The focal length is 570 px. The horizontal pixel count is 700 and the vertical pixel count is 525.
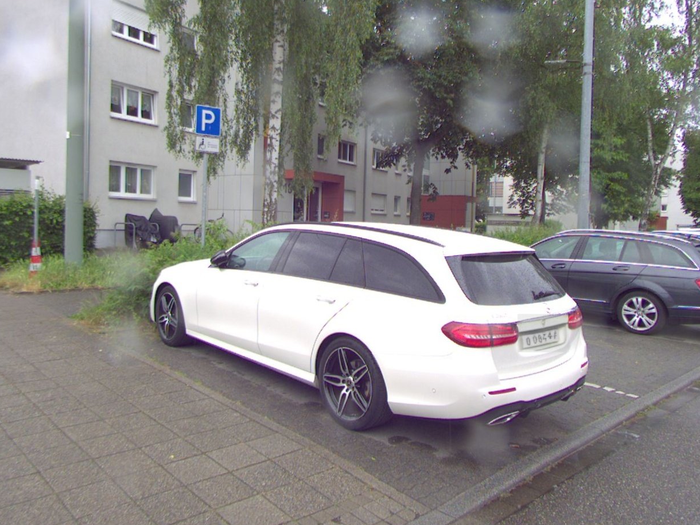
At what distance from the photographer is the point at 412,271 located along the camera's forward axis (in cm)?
412

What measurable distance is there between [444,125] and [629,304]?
51.3 ft

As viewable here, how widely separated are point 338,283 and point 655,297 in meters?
6.04

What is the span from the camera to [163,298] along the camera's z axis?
652cm

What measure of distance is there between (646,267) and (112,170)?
16.9 meters

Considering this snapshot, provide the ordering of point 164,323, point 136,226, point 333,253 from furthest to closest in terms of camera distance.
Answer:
point 136,226 → point 164,323 → point 333,253

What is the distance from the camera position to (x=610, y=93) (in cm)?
1922

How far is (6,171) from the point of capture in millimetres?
12947

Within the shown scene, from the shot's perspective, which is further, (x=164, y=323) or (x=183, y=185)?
(x=183, y=185)

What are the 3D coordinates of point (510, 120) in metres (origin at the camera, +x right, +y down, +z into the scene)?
(6.52, -5.60, 23.47)

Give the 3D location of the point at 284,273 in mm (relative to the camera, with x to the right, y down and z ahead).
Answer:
(-575, 97, 4983)

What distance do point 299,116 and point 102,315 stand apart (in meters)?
7.64

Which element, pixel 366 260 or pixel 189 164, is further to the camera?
pixel 189 164

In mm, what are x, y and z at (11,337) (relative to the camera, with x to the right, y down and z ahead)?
(-3750, 801, 6111)

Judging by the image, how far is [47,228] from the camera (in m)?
12.7

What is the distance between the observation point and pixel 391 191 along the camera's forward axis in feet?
120

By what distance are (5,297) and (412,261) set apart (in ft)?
23.0

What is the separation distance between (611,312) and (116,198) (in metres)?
15.8

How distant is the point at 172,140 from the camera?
38.3ft

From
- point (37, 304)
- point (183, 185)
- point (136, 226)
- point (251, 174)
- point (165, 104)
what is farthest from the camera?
point (183, 185)

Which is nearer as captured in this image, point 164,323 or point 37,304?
point 164,323

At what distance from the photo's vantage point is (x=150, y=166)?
2027 centimetres

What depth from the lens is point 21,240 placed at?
1233 centimetres
